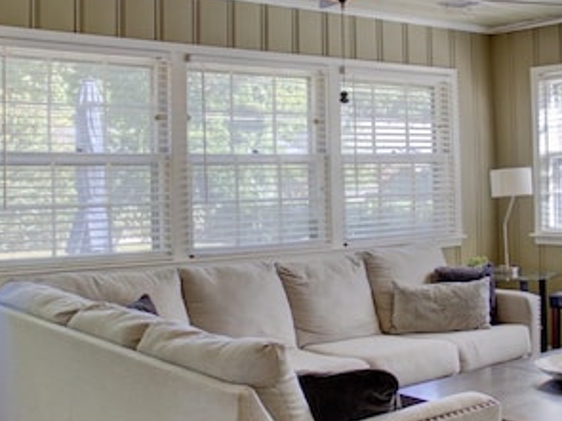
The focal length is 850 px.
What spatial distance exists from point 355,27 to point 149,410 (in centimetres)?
364

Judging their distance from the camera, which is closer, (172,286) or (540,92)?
(172,286)

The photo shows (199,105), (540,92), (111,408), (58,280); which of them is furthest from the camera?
(540,92)

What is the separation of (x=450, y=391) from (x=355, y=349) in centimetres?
97

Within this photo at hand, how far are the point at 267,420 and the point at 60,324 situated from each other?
139cm

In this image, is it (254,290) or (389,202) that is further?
(389,202)

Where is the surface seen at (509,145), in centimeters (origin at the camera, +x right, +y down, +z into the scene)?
(172, -49, 630)

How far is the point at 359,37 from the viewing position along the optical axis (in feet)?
18.5

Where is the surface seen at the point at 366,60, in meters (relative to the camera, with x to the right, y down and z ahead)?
(0.58, -1.01, 5.65)

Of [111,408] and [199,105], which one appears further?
[199,105]

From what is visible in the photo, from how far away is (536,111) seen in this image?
608 centimetres

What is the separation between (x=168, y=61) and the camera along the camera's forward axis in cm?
479

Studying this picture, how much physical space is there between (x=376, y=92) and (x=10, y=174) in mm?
2475

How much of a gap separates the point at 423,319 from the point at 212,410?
2.80 metres

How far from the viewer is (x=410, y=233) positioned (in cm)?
589

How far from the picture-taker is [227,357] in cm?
237

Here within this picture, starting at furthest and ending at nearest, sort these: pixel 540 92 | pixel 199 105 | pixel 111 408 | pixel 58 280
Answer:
pixel 540 92 > pixel 199 105 > pixel 58 280 > pixel 111 408

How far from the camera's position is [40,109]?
4410 mm

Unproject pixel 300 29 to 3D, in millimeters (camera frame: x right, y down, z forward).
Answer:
(122, -1141, 5336)

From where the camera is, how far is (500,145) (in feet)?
20.9

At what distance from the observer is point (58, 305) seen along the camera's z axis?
3476mm

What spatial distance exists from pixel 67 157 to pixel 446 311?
7.39ft

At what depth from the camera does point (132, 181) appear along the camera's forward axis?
4.70 m
